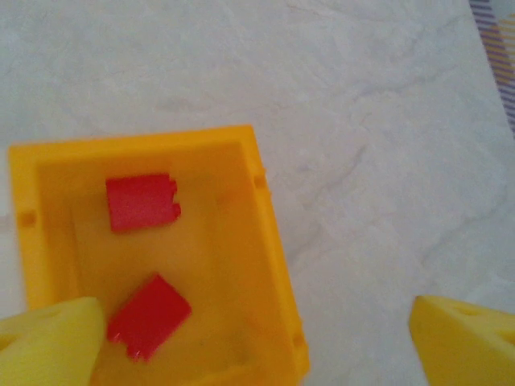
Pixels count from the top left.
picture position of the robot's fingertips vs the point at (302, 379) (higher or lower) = higher
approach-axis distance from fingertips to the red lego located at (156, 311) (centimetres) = 7
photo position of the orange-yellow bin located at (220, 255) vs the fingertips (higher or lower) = higher
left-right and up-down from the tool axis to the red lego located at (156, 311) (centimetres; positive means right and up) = -6, -7
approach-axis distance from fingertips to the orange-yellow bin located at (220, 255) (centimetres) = 13
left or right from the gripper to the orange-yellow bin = left
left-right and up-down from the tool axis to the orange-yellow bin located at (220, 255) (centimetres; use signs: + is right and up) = -2, -7
